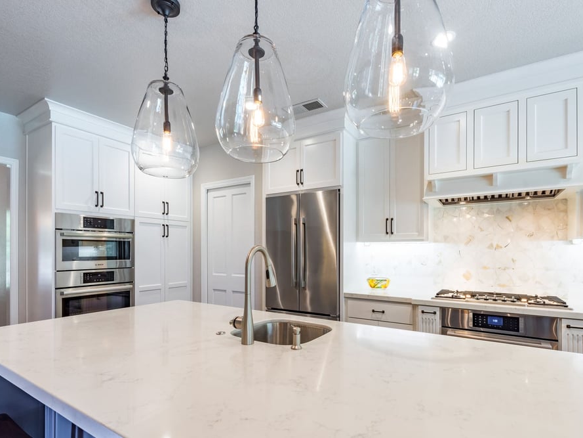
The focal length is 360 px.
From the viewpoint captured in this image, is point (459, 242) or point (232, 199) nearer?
point (459, 242)

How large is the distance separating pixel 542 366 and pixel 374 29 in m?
1.16

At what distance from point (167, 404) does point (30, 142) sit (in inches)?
131

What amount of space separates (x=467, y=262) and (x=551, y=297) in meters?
0.61

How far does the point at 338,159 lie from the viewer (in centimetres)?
319

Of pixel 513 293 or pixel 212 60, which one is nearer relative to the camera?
pixel 212 60

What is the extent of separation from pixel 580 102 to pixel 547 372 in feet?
6.87

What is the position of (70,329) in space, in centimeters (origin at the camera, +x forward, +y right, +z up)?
(167, -106, -53)

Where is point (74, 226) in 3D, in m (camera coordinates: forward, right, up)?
(3.05, -1.91, -0.06)

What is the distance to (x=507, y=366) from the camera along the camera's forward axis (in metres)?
1.16

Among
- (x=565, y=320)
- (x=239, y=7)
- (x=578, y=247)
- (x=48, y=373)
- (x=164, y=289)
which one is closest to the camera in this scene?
(x=48, y=373)

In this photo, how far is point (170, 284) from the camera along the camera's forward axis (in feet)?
13.1

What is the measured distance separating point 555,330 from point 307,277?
1796 millimetres

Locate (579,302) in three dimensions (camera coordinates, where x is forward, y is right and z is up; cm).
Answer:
(259, 203, -59)

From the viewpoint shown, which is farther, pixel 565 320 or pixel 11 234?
pixel 11 234

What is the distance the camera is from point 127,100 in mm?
2944

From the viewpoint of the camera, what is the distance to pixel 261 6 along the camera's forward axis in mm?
1833

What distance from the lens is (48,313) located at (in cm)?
289

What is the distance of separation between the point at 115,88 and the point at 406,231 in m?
2.65

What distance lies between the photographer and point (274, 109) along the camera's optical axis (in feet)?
4.10

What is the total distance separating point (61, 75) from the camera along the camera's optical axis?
97.8 inches

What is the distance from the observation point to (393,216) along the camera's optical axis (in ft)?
10.4

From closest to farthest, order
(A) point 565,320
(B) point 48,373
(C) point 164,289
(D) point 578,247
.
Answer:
(B) point 48,373 < (A) point 565,320 < (D) point 578,247 < (C) point 164,289
